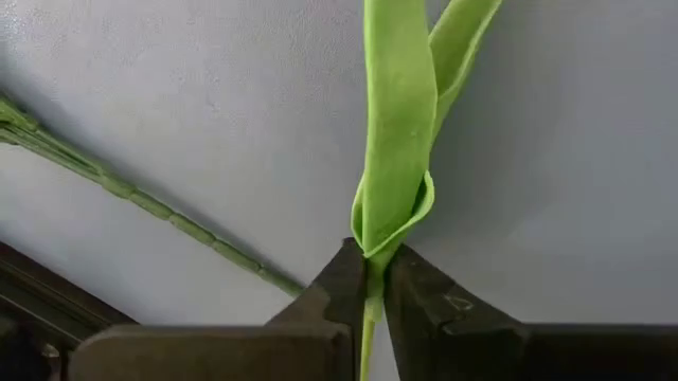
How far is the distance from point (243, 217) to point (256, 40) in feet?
0.191

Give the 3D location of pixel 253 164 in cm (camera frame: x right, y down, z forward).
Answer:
(-2.8, -0.9, 10.7)

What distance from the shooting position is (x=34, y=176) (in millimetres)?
134

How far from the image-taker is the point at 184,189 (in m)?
0.120

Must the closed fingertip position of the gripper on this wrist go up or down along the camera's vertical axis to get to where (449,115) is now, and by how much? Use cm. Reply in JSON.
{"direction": "up", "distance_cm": 3.9}

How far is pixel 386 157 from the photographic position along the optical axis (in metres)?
0.082

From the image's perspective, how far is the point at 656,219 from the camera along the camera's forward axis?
0.283 ft

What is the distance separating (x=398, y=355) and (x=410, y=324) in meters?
0.015

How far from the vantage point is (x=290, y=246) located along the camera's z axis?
0.394 ft

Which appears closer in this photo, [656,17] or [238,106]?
[656,17]

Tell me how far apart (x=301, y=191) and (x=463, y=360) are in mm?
71

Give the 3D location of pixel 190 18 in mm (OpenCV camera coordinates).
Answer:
(-40, -47, 91)

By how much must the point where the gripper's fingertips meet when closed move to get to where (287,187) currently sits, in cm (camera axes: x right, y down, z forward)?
(-2.7, -2.1, -0.1)

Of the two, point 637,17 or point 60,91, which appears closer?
point 637,17

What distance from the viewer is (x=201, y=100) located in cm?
10.1

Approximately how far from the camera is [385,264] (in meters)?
0.091

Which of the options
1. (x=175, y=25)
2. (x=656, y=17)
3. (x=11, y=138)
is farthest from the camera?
(x=11, y=138)

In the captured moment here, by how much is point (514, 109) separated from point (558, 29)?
0.060 ft

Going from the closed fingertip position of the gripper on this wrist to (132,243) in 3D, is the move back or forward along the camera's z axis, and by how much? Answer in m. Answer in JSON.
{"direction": "forward", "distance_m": 0.030}

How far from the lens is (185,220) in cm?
12.6

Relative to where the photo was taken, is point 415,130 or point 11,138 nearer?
point 415,130

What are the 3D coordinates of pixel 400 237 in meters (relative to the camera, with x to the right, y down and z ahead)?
(0.015, 0.011, 0.089)

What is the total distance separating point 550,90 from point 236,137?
84 mm

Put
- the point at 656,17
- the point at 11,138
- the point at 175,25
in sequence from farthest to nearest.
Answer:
the point at 11,138
the point at 175,25
the point at 656,17

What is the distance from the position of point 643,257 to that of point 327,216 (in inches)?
3.49

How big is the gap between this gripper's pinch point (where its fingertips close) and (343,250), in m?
0.016

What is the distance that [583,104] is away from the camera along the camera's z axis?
78 mm
